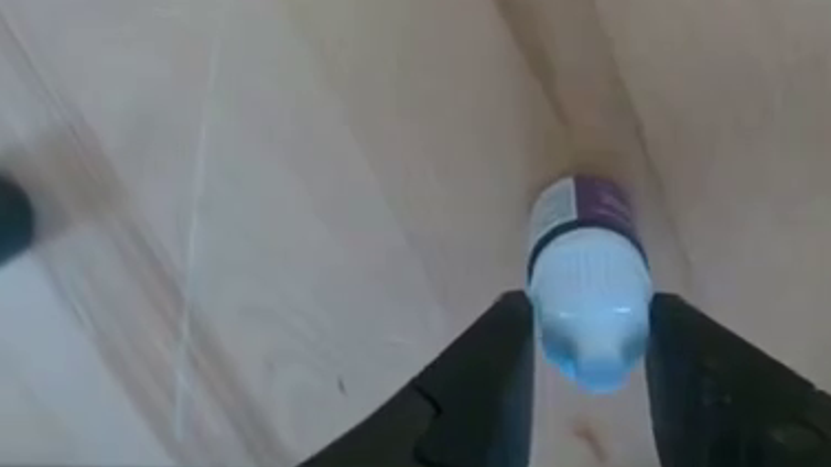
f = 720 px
The purple bottle measures 1.7 centimeters across.
The depth at the purple bottle is 9.7 centimeters.
